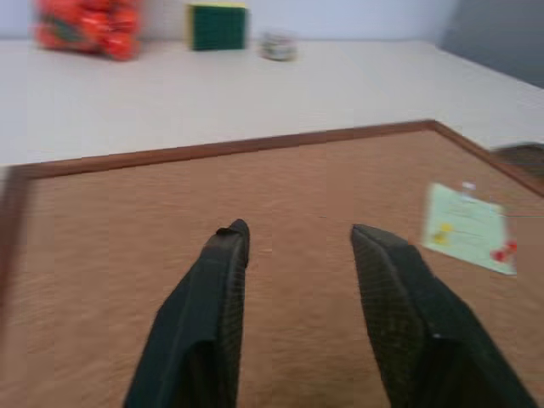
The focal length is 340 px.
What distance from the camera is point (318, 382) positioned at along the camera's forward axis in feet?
0.447

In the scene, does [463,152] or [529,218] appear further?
[463,152]

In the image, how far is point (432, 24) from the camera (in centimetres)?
76.3

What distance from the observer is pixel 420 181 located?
0.890 feet

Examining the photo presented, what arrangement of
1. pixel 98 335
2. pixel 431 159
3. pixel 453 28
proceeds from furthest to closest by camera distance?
pixel 453 28
pixel 431 159
pixel 98 335

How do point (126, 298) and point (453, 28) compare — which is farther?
point (453, 28)

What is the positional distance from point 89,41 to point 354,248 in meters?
0.493

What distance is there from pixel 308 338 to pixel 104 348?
88mm

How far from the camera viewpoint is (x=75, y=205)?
0.681 ft

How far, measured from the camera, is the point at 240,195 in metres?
0.233

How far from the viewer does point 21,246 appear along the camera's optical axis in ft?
0.583

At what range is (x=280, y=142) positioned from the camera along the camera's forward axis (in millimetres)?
294

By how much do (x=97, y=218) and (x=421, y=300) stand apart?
7.55 inches

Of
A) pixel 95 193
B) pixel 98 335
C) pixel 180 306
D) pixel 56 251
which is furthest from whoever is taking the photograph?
pixel 95 193

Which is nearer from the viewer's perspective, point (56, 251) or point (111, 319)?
point (111, 319)

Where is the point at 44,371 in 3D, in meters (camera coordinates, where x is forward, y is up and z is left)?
(0.130, -0.066, 0.090)

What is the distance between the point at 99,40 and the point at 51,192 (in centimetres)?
32.1

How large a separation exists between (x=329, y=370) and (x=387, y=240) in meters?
0.084

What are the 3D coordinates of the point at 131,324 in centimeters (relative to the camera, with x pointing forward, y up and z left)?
(15.0, -5.4, 6.4)

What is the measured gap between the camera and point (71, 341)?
0.141 meters

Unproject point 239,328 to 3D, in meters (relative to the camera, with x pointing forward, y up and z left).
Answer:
(0.074, -0.028, 0.008)

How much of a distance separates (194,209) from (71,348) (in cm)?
10.3

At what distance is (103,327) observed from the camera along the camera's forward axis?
147mm
